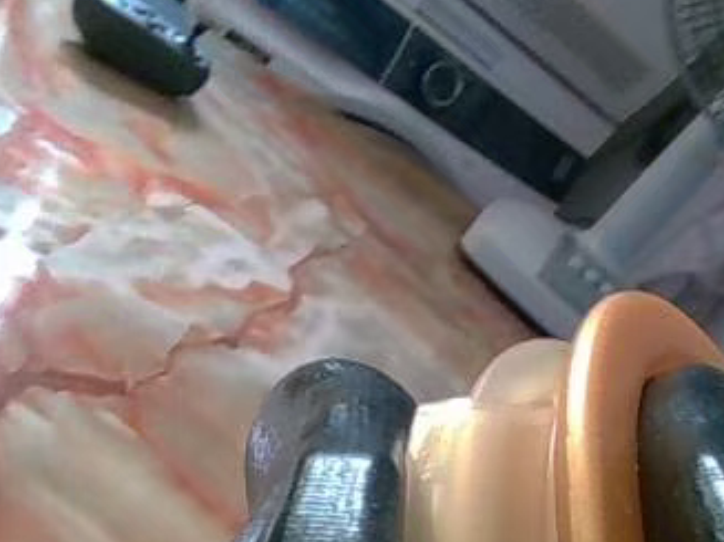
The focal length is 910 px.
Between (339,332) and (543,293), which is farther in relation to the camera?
(543,293)

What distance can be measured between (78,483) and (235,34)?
0.72 meters

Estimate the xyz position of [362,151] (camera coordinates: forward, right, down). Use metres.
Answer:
(0.802, 0.003, -0.103)

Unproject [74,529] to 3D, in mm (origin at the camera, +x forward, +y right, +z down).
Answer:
(268, -85, 77)

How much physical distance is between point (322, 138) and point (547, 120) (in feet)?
1.42

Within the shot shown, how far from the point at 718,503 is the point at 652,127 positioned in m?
1.09

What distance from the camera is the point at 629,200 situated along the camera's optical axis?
827 mm

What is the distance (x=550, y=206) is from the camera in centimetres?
114.4

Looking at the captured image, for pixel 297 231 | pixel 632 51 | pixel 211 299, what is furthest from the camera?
pixel 632 51

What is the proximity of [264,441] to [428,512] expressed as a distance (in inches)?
0.94

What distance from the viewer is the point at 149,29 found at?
0.57 m

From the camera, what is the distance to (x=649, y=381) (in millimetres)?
90

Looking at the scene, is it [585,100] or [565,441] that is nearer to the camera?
[565,441]

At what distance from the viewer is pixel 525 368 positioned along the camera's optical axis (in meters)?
0.10

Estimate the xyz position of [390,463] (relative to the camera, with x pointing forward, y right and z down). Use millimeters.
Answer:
(80, 3, 18)

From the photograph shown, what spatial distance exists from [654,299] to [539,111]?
1022mm

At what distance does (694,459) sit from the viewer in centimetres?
7.1

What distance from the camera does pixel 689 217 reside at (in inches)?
39.13

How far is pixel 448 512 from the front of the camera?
0.08 meters

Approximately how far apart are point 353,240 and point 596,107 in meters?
0.60

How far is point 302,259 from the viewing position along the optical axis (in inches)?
20.95

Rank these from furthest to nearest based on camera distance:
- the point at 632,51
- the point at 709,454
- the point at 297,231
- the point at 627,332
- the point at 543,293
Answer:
the point at 632,51 → the point at 543,293 → the point at 297,231 → the point at 627,332 → the point at 709,454

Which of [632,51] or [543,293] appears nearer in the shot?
[543,293]
